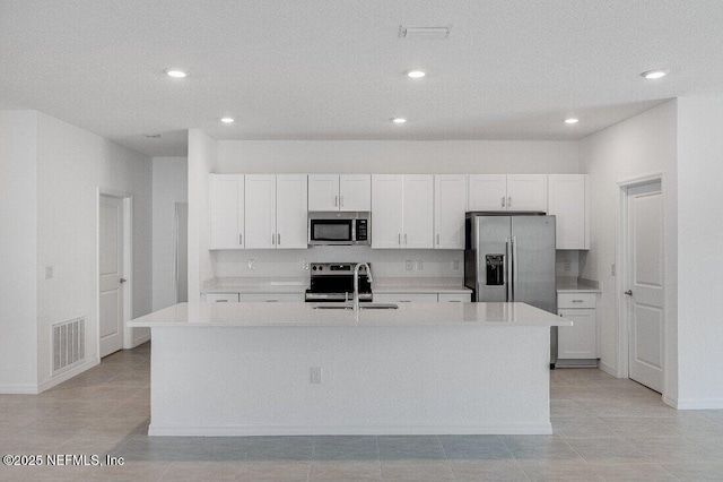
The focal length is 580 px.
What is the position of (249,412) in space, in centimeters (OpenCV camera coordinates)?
(-79, 120, 409)

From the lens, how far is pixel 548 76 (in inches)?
165

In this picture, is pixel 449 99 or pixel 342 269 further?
pixel 342 269

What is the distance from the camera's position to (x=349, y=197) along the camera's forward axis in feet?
21.1

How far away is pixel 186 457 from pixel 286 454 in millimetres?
615

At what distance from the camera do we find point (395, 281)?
6.73m

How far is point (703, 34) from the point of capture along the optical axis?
3.33 m

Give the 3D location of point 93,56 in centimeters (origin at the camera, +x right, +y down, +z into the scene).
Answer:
(-169, -116, 367)

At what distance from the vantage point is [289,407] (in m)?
4.09

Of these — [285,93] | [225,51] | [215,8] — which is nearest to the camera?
[215,8]

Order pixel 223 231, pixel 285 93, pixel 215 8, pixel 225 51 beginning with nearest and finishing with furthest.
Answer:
pixel 215 8
pixel 225 51
pixel 285 93
pixel 223 231

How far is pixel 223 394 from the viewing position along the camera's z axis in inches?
161

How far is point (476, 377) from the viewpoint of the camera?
4.11 metres

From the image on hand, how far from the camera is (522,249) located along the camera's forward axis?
609 centimetres

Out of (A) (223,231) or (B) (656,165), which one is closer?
(B) (656,165)

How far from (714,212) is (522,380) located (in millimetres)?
2222

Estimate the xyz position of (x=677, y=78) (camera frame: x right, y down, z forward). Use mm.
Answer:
(2284, -1172, 4219)

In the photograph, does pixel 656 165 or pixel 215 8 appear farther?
pixel 656 165

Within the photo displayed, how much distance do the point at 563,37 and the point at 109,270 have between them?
568cm

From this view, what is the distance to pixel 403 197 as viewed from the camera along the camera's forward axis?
6.45 metres

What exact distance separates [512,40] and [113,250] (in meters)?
5.45

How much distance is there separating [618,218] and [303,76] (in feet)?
11.5

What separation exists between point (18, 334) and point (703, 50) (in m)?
5.81
